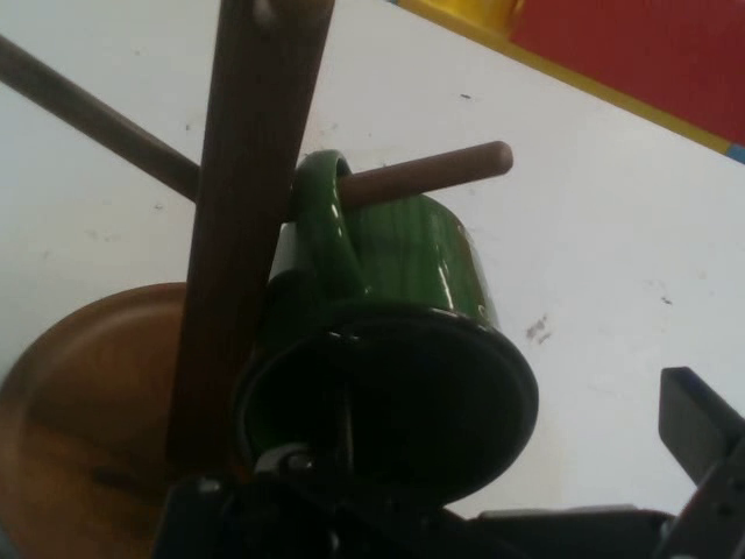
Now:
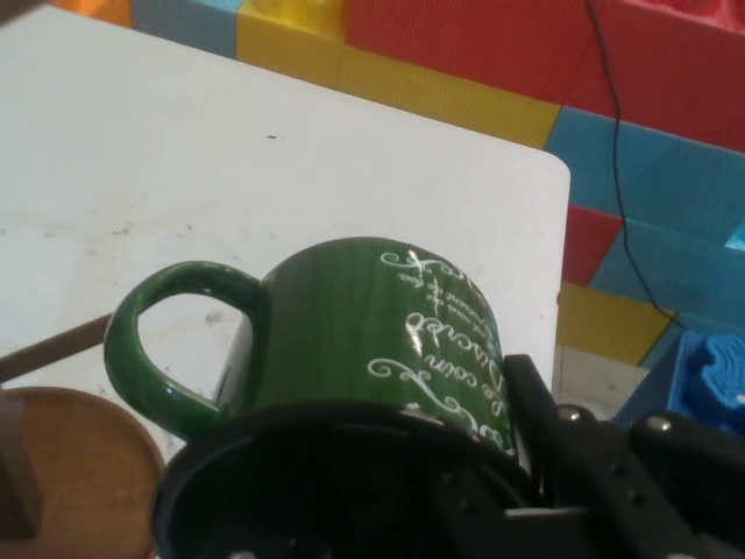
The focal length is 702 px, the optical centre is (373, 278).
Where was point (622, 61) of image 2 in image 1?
out of view
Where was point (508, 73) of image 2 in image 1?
[681, 98]
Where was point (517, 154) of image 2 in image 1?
[725, 165]
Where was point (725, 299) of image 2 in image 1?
out of view
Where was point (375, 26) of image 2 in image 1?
[548, 25]
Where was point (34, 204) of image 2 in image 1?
hidden
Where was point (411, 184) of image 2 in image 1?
[615, 171]
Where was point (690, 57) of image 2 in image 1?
out of view
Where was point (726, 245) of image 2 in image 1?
out of view
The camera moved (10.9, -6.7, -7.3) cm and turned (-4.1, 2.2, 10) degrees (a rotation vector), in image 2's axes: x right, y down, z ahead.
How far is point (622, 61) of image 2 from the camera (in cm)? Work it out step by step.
Match in image 1: out of view, so can't triangulate
Depth by eye ≈ 85.4 cm
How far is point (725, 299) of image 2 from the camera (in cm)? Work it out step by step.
Match in image 1: out of view, so can't triangulate
Depth by eye ≈ 110.0 cm
